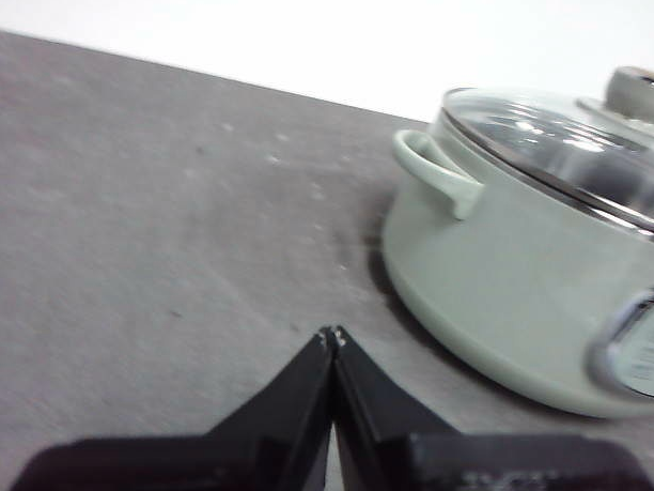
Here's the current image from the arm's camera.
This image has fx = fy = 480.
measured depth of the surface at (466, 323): 0.296m
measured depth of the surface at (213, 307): 0.316m
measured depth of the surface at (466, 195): 0.279m
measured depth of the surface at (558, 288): 0.258m
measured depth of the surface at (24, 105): 0.479m
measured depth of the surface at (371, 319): 0.348m
